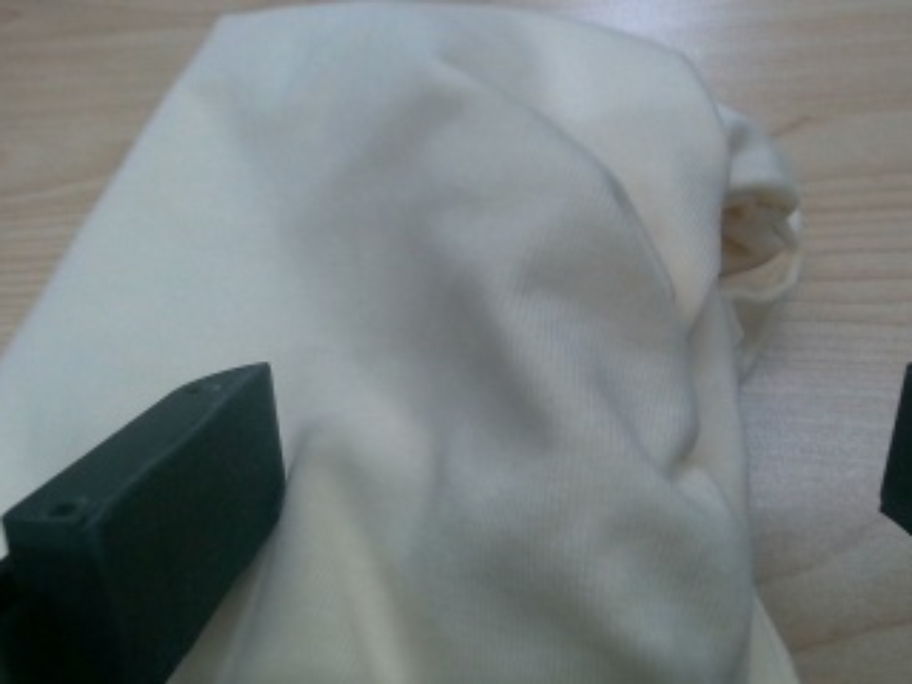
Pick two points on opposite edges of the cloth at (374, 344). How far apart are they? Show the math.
Actual size ≈ 15.8 cm
Edge pixels: (12, 344), (756, 344)
Apparent size = 756 − 12 = 744 px
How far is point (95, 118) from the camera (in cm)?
18.6
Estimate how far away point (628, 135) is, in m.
0.097
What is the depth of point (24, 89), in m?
0.193
